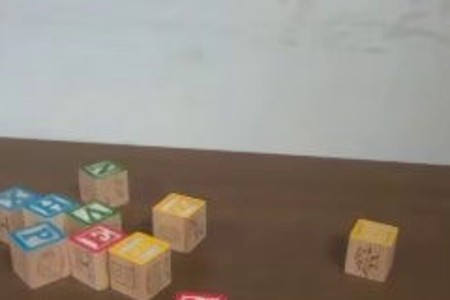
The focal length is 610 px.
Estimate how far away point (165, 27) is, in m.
0.58
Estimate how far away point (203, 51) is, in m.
0.59
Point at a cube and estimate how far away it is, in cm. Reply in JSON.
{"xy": [139, 255], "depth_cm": 40.0}
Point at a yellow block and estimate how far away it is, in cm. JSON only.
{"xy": [372, 231], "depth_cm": 44.2}
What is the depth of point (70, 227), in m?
0.44
